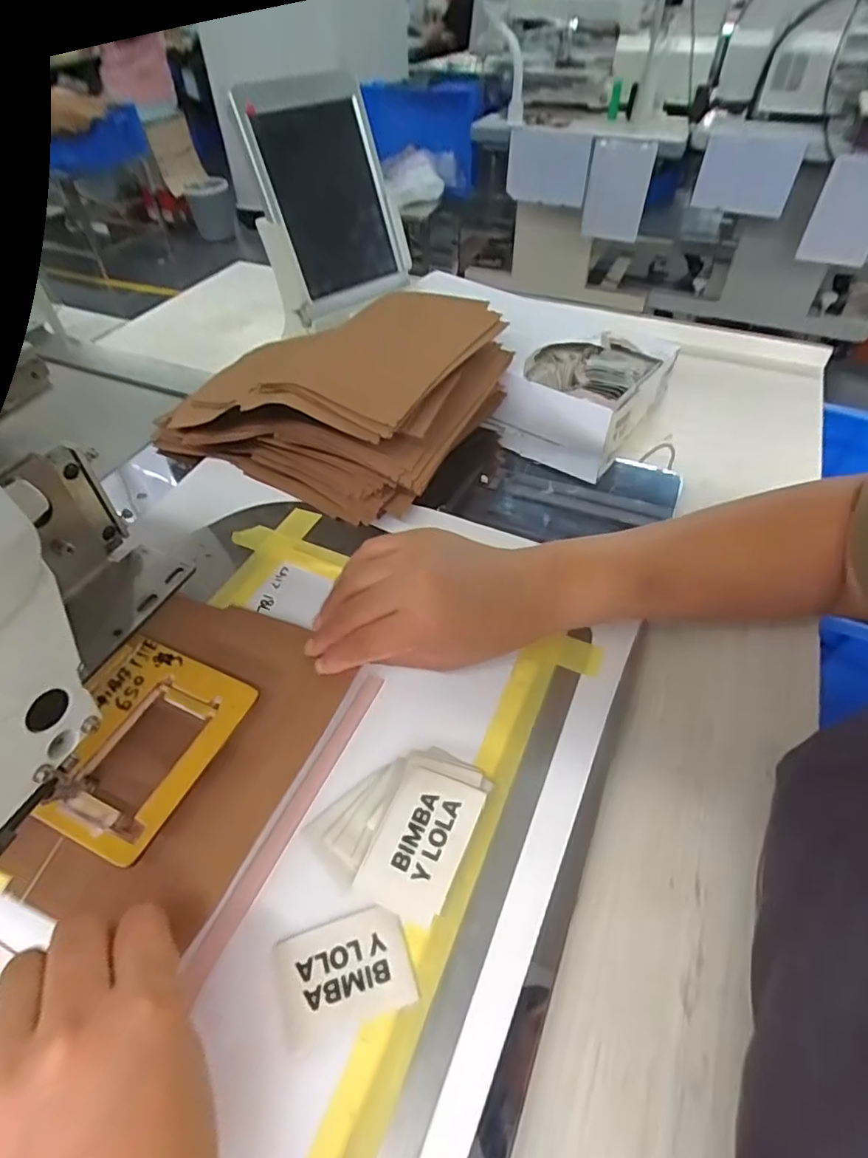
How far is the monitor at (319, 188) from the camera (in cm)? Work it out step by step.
Endpoints: (287, 78), (351, 315)
True size ≈ 26.4 cm
Size in pixels = √((351 − 287)² + (315 − 78)²) = 245 px
Focal length ≈ 570 px
Distance from the camera = focal length × true size / size in pixels = 570 × 26.4 / 245 = 61.4 cm
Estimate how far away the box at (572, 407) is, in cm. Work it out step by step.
Endpoints: (605, 334), (554, 470)
True size ≈ 14.4 cm
Size in pixels = √((605 − 554)² + (470 − 334)²) = 145 px
Distance from the camera = focal length × true size / size in pixels = 570 × 14.4 / 145 = 56.6 cm
